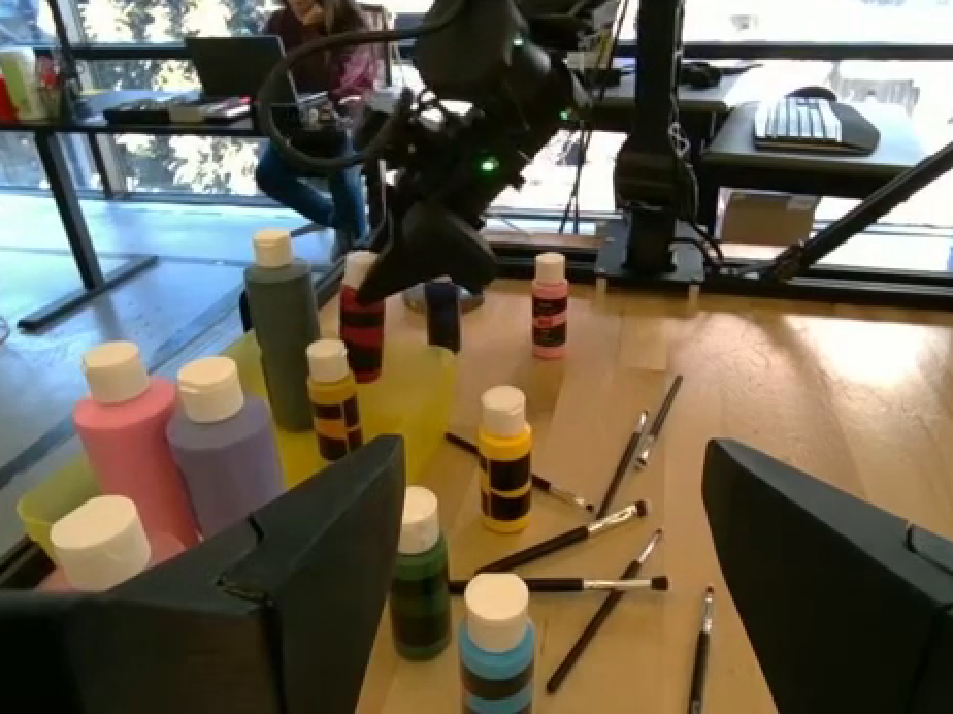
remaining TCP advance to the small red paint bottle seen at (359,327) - 388 mm.
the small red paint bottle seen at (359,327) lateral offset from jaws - 111 mm left.
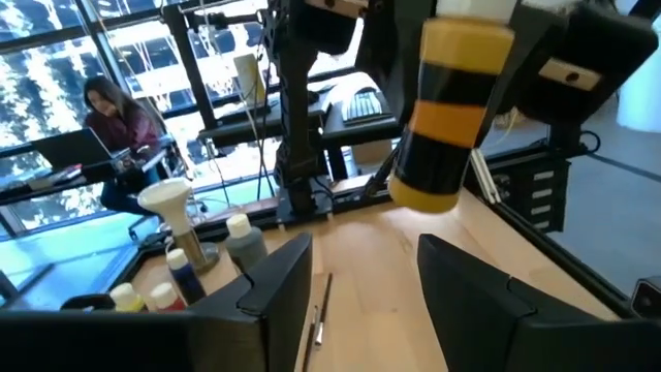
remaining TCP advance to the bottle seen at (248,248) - 282 mm.
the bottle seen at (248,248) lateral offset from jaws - 121 mm left.
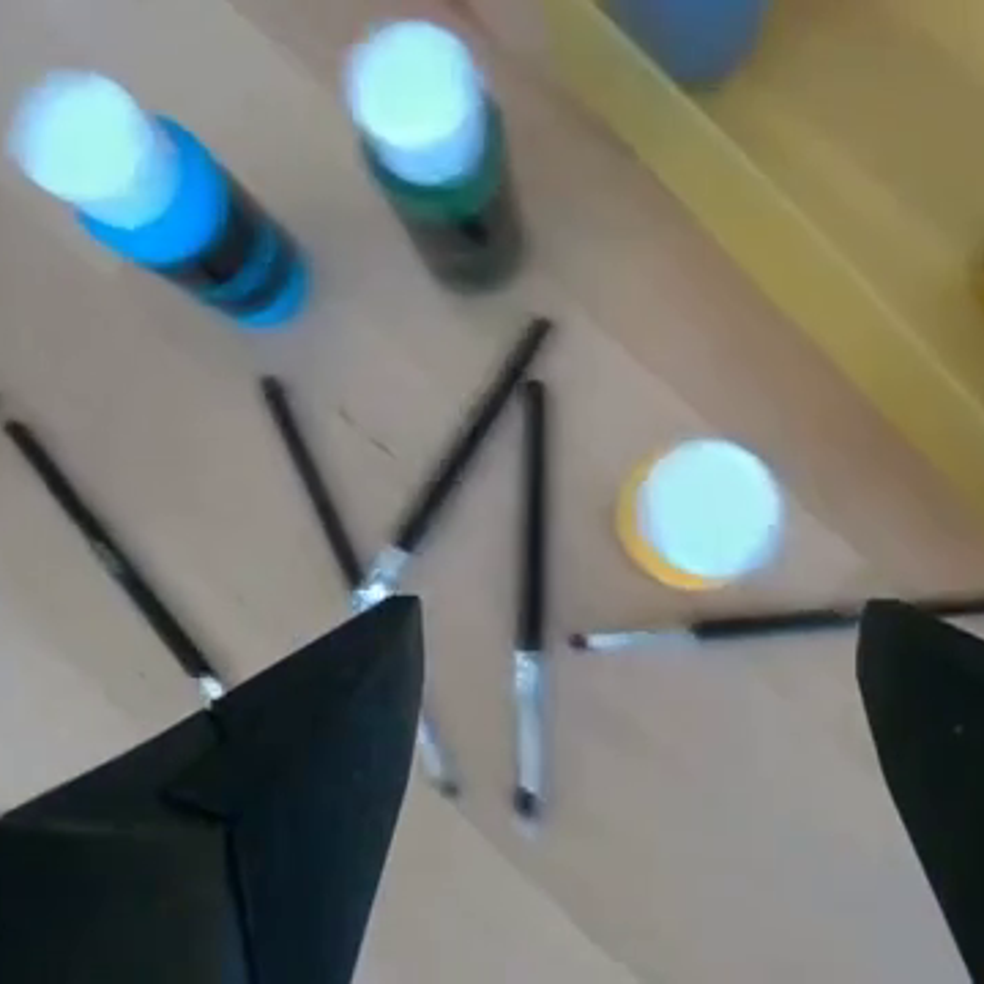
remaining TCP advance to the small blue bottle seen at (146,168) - 105 mm.
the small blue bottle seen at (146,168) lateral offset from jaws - 101 mm left.
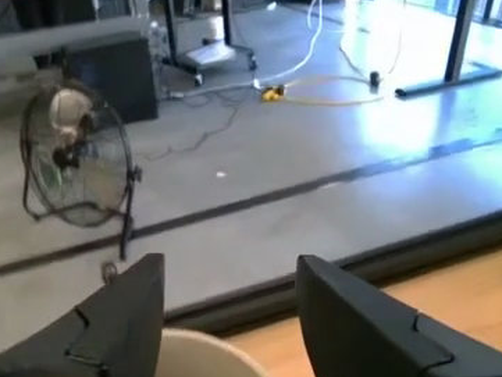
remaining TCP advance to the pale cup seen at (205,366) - 25 mm.
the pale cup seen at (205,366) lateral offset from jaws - 4 mm left.
